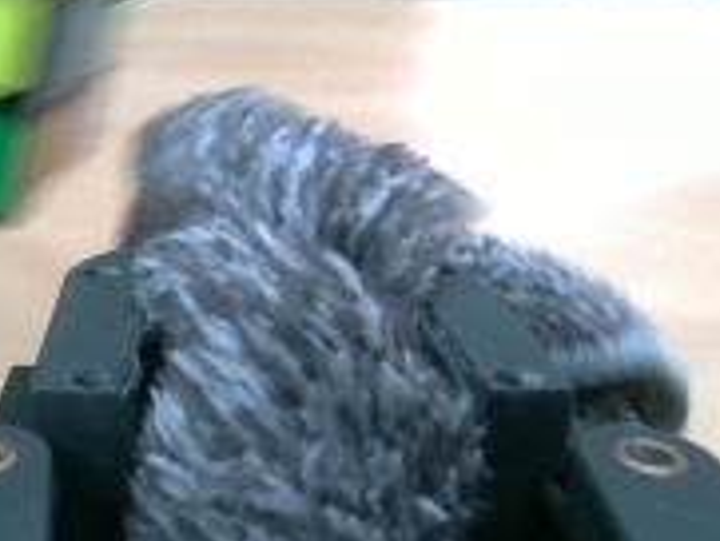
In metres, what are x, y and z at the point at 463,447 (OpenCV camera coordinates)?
(0.008, 0.015, 0.078)

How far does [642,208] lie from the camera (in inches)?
12.11

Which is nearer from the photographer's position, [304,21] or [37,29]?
[37,29]

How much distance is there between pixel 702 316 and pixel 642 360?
6.49 inches

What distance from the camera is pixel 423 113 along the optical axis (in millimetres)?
392

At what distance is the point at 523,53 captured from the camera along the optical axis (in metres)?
0.431

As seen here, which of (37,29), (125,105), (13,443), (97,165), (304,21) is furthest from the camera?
(304,21)

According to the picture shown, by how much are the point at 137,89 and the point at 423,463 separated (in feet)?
1.426

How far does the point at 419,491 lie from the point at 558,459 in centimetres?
1.3

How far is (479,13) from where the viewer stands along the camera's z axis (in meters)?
0.485

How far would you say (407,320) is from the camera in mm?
87

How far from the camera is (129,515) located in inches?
2.84

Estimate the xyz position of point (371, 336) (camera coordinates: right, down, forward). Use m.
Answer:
(0.001, 0.006, 0.081)

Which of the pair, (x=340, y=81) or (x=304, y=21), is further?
(x=304, y=21)

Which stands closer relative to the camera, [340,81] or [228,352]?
[228,352]

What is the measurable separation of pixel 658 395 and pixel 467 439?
43mm

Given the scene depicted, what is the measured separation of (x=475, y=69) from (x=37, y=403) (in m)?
0.378

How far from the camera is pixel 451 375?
0.269ft

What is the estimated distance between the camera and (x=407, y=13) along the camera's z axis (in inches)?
19.79

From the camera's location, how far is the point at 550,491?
3.09 inches

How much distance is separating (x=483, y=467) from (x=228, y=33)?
48.4cm

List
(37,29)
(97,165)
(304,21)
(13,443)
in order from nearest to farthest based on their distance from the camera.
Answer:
(13,443) → (37,29) → (97,165) → (304,21)

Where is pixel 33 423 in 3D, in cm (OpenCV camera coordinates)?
(-2.8, 1.3, 7.2)
